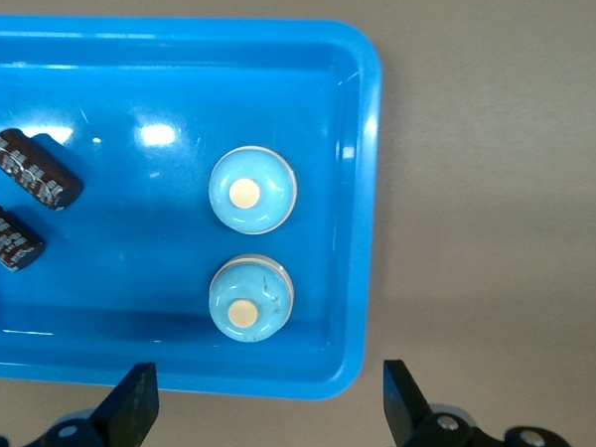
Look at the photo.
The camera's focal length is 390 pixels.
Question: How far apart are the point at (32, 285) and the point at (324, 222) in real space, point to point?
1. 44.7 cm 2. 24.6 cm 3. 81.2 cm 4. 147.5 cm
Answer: 2. 24.6 cm

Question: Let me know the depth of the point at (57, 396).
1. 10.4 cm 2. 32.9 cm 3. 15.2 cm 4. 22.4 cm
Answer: 2. 32.9 cm

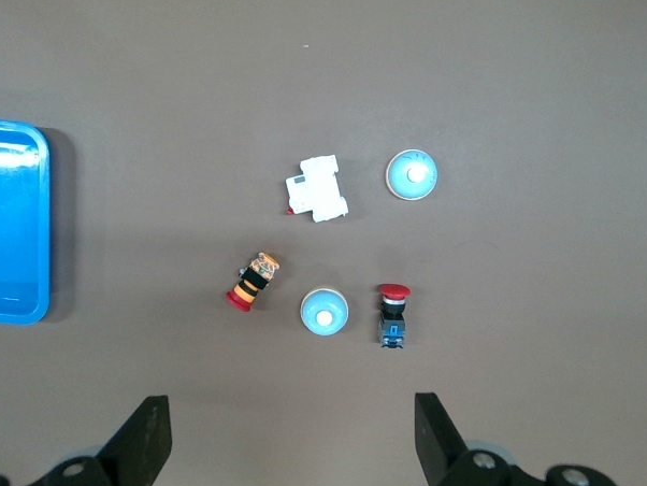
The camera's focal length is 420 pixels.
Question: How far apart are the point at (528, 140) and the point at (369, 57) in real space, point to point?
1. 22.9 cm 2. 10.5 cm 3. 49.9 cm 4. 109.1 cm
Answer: 1. 22.9 cm

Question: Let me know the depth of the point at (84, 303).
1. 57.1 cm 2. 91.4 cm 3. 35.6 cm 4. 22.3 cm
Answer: 1. 57.1 cm

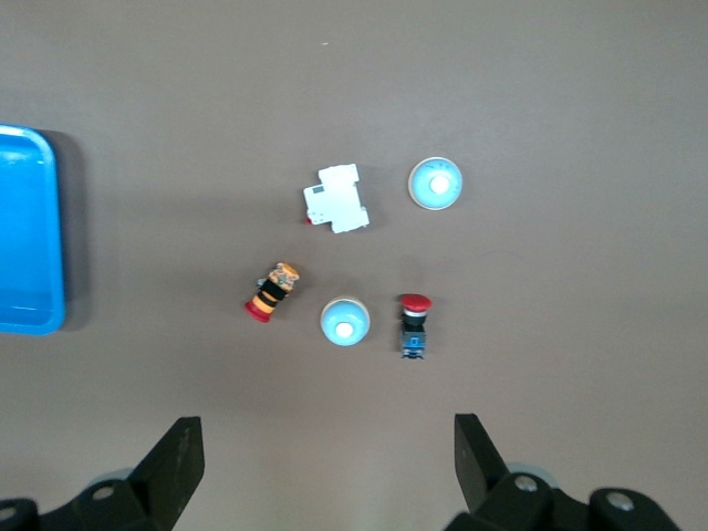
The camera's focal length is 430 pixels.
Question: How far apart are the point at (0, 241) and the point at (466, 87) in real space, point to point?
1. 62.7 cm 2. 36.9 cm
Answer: 1. 62.7 cm

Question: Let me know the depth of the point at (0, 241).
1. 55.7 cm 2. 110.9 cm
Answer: 1. 55.7 cm

